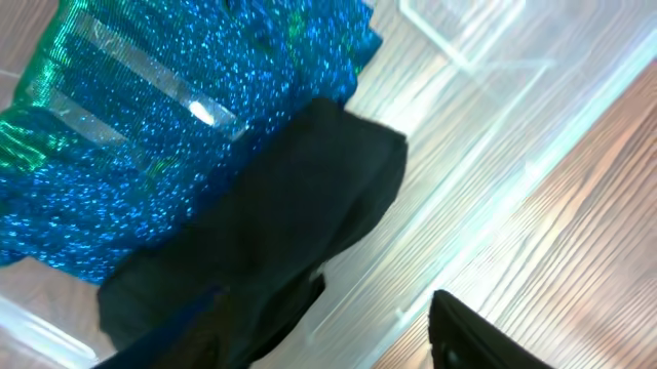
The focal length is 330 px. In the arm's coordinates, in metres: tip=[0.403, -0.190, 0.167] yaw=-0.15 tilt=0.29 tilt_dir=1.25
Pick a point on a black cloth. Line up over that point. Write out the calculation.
Black cloth: at (278, 219)
Where the gripper would land: (321, 224)
Error right in the image ≈ -0.022 m
Error up in the image ≈ 0.002 m
Image right, in the arm's axes = (cos(yaw), sin(yaw)) = (cos(-0.15), sin(-0.15)) = (0.989, -0.149)
Image up, in the arm's axes = (-sin(yaw), cos(yaw)) = (0.149, 0.989)
Move = error right * image right + error up * image up = -0.022 * (0.989, -0.149) + 0.002 * (0.149, 0.989) = (-0.021, 0.005) m
New position = tip + move = (0.403, -0.190) + (-0.021, 0.005) = (0.382, -0.185) m
Distance to move = sqrt((-0.021)^2 + 0.005^2) = 0.022 m
Already lined up (within 0.02 m)? 0.022 >= 0.02, so no
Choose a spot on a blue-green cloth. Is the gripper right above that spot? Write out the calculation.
Blue-green cloth: at (145, 134)
Where the gripper would land: (321, 224)
Error right in the image ≈ -0.100 m
Error up in the image ≈ 0.045 m
Image right, in the arm's axes = (cos(yaw), sin(yaw)) = (cos(-0.15), sin(-0.15)) = (0.989, -0.149)
Image up, in the arm's axes = (-sin(yaw), cos(yaw)) = (0.149, 0.989)
Move = error right * image right + error up * image up = -0.100 * (0.989, -0.149) + 0.045 * (0.149, 0.989) = (-0.092, 0.059) m
New position = tip + move = (0.403, -0.190) + (-0.092, 0.059) = (0.311, -0.131) m
Distance to move = sqrt((-0.092)^2 + 0.059^2) = 0.109 m
Lined up (within 0.02 m)? 0.109 >= 0.02, so no
